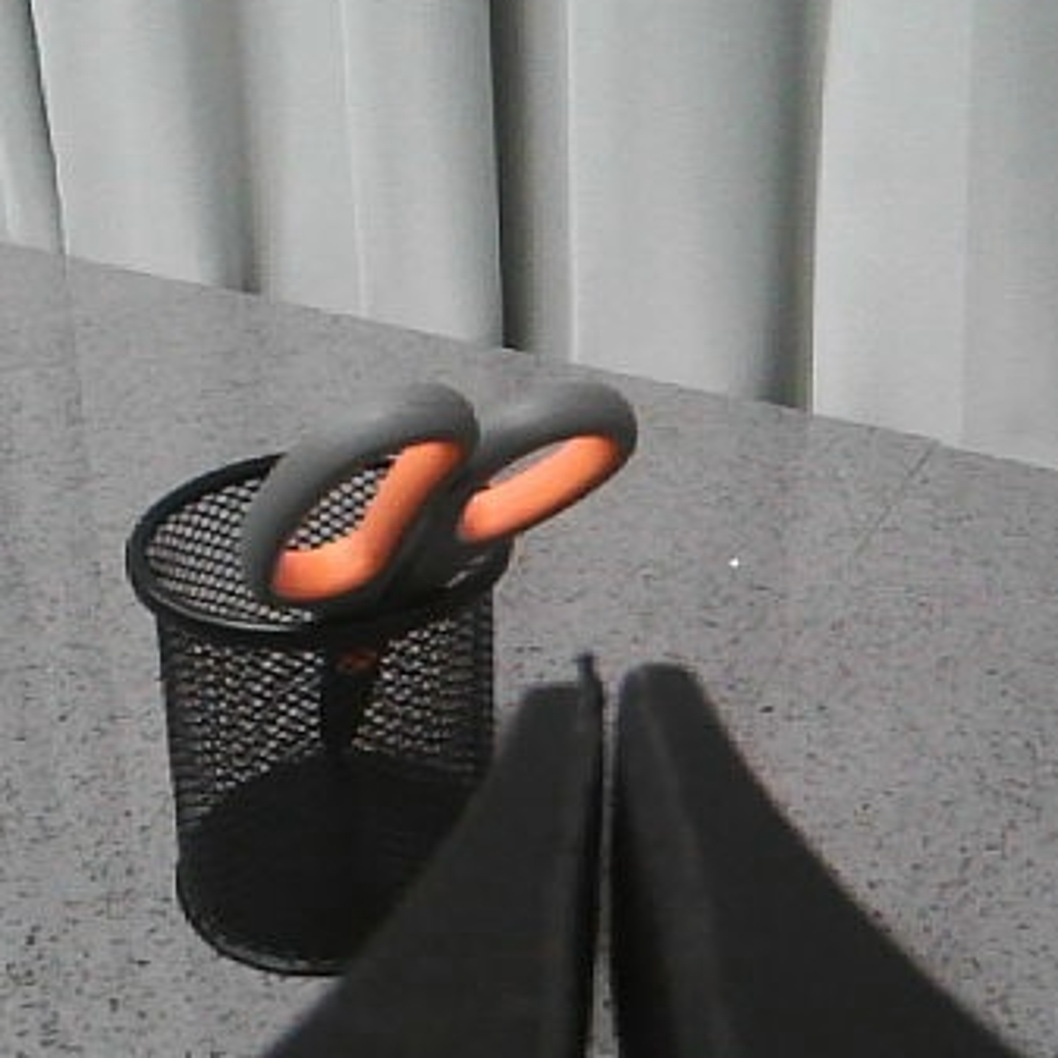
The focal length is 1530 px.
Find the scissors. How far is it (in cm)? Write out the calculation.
Pixel: (459, 491)
Opposite edges: (246, 580), (611, 389)
Span in the image = sqrt((611 - 246)^2 + (580 - 389)^2) = 412 px
True span: about 8.4 cm
Depth = focal length * true span / span in the image = 1530 * 8.4 / 412 = 31.2 cm
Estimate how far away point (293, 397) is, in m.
0.673
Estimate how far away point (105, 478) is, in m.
0.596
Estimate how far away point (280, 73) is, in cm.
76.9
